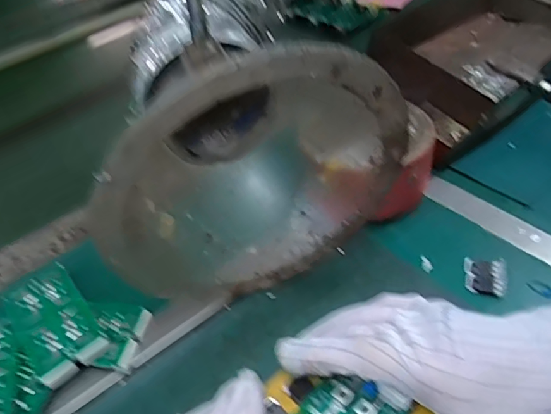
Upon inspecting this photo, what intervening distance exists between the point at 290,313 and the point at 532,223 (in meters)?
0.227

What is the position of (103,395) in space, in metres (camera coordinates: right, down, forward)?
(-0.129, 0.141, 0.339)

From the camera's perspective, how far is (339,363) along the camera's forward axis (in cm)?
28.2

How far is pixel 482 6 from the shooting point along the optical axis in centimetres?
68.6

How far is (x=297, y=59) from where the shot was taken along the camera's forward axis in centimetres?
24.1

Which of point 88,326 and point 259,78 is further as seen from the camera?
point 88,326

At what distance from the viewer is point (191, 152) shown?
40.4cm

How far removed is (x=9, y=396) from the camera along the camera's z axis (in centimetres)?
31.9

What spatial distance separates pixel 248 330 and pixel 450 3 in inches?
23.73

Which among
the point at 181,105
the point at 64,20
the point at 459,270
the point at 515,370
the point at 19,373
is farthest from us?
the point at 64,20

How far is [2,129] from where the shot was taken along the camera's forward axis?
2.600 feet

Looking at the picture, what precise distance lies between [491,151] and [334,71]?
11.57 inches

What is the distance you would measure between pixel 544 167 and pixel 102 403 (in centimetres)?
46.0

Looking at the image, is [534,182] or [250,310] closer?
[250,310]

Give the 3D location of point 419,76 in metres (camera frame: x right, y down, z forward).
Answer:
(0.150, -0.136, 0.496)

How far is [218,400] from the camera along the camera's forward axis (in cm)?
28.9

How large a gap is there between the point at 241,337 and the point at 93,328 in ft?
0.379

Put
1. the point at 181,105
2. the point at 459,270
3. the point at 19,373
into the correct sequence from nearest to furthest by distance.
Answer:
the point at 181,105
the point at 19,373
the point at 459,270

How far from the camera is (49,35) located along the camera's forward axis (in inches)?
31.57

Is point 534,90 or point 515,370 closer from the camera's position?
point 515,370

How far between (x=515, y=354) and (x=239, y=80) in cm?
21.7

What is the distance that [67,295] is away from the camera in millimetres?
380

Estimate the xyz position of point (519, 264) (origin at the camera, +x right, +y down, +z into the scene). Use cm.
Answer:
(19.7, 4.7, 38.8)
